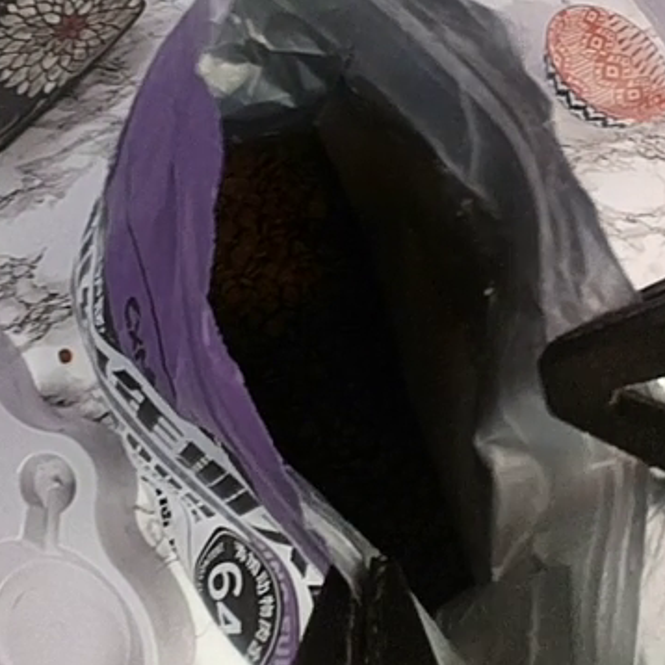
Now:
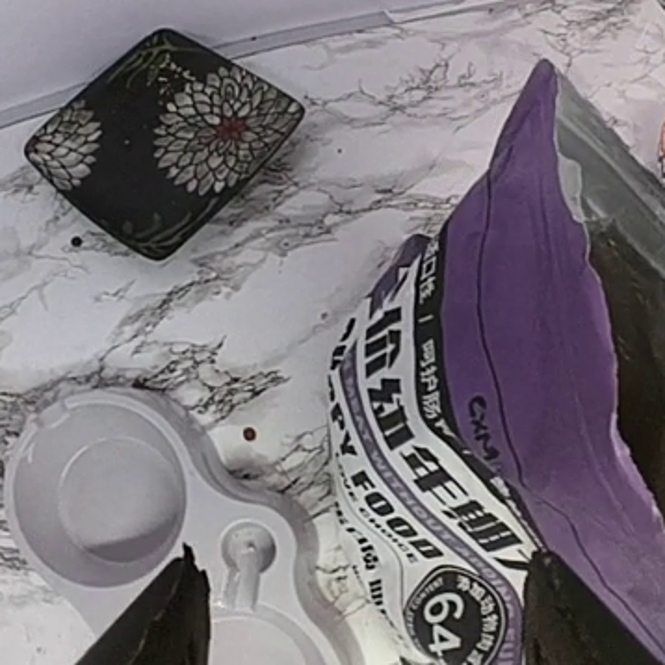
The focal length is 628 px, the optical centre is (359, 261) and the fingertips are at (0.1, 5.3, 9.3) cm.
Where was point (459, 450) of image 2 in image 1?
[143, 374]
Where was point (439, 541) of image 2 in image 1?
[200, 497]
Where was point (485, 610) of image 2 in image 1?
[261, 589]
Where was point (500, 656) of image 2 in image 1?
[277, 652]
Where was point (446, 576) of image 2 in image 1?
[226, 542]
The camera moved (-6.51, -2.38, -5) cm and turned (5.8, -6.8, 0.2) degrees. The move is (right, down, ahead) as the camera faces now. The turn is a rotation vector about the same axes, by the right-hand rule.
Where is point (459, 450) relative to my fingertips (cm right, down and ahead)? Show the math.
Match in image 1: (143, 374)
Lens distortion: small
Without the rotation = (143, 374) rotated by (-5.8, 6.8, -0.2) degrees = (220, 437)
Disparity in x = 220 − 459 = -239 px
Pixels from centre = 220 − 359 = -139 px
Depth = (focal length × move right − pixels from centre × move ahead) ÷ disparity = (628 × (-6.51) − (-139) × (-5)) ÷ (-239) = (-4088.28 − 695) ÷ (-239) = -4783.28 ÷ (-239) = 20.0 cm
Right of the camera ≈ 3.3 cm
Down from the camera ≈ 6.3 cm
From the fingertips = (right, down, depth) − fingertips = (3.3, 6.3, 20.0) − (0.1, 5.3, 9.3) = (3.2, 1.0, 10.7) cm
If I closed now, would that point be between the fingertips? no
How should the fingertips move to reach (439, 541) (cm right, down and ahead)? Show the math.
Match in image 1: (200, 497)
Lens distortion: too large to triangulate
Depth by eye ≈ 23.5 cm
Right of the camera ≈ 3.2 cm
Down from the camera ≈ 11.3 cm
From the fingertips = (right, down, depth) − fingertips = (3.2, 11.3, 23.5) − (0.1, 5.3, 9.3) = (3.1, 6.0, 14.2) cm
If I closed now, would that point be between the fingertips? no
